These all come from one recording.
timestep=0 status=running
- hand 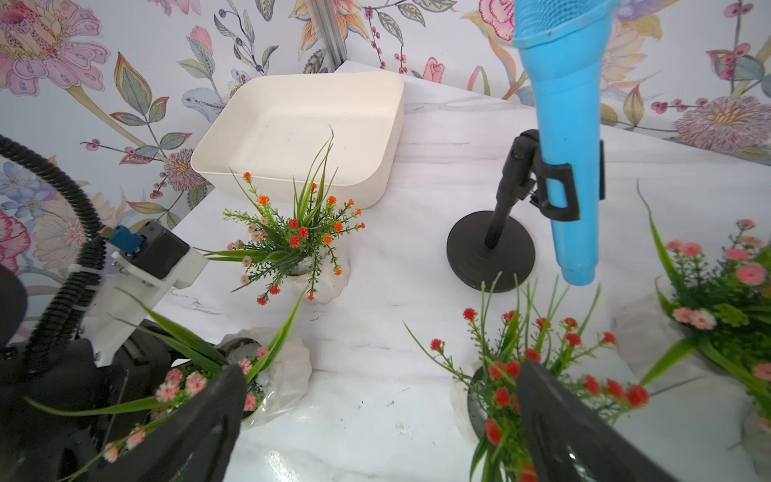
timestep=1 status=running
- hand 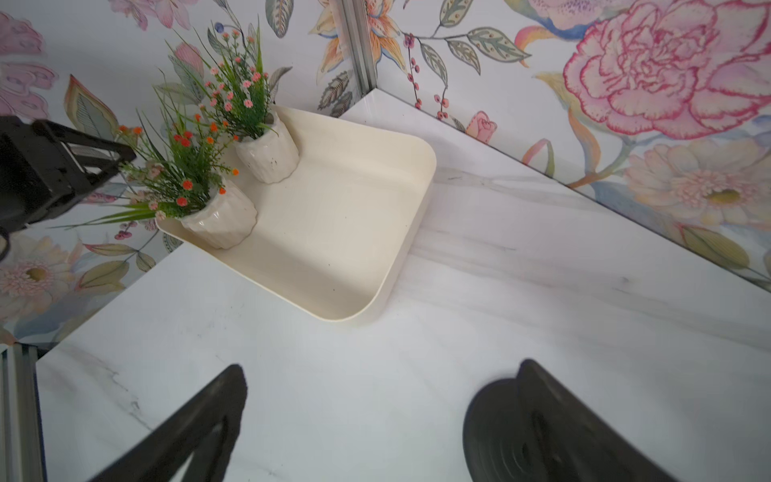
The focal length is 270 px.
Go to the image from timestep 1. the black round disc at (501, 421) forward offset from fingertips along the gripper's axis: 3.7 inches
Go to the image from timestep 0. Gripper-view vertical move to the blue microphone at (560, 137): Up
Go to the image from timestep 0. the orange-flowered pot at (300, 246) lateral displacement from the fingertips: Left by 3.0 inches
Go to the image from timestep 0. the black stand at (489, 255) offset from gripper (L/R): Right by 5.8 inches
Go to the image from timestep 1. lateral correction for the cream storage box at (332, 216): Left by 2.8 inches
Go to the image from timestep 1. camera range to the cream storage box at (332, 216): 16.6 inches
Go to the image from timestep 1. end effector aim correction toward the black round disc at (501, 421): Right by 4.7 inches, then down by 7.1 inches
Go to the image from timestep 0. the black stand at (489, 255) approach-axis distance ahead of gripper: 9.7 inches
